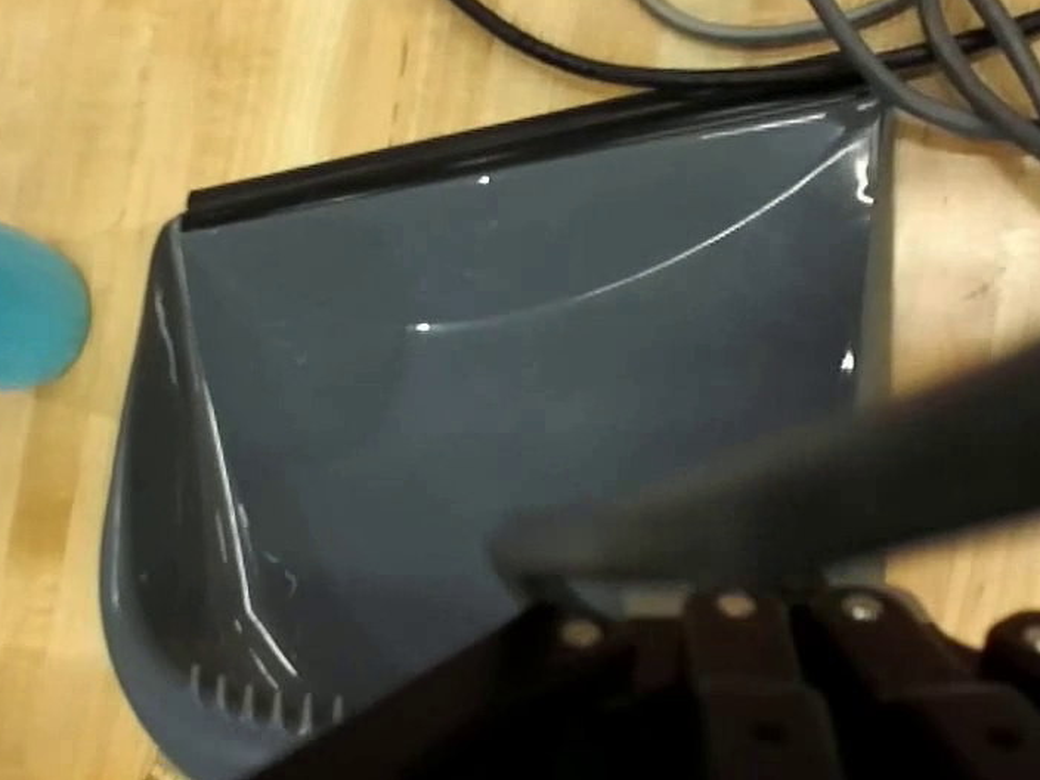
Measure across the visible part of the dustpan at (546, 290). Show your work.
Physical size ≈ 25.7 cm
Edge pixels: (101, 554), (872, 97)
Apparent size = √((872 - 101)² + (554 - 97)²) = 896 px
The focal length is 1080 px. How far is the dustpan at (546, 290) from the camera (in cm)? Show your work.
Depth = focal length · physical size / apparent size = 1080 · 25.7 / 896 = 31.0 cm
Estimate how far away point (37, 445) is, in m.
0.396
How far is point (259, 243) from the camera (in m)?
0.358
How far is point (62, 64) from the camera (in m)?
0.401
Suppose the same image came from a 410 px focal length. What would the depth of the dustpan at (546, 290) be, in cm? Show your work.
Depth = focal length · physical size / apparent size = 410 · 25.7 / 896 = 11.8 cm
